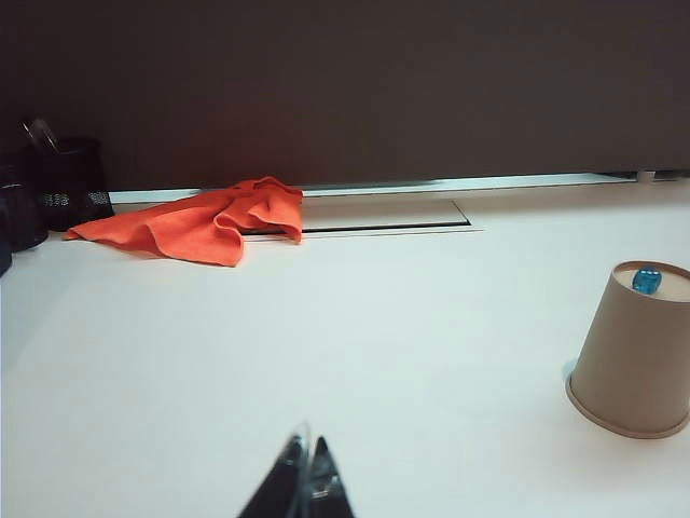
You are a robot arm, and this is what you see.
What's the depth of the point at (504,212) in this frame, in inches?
It's about 25.9 in away.
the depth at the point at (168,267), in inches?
Approximately 20.7 in.
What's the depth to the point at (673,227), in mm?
I'd say 605 mm.
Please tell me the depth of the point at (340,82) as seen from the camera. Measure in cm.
It's 64.0 cm away.
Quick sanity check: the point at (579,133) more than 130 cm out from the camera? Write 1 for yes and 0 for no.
0
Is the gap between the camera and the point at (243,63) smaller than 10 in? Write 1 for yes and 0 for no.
0
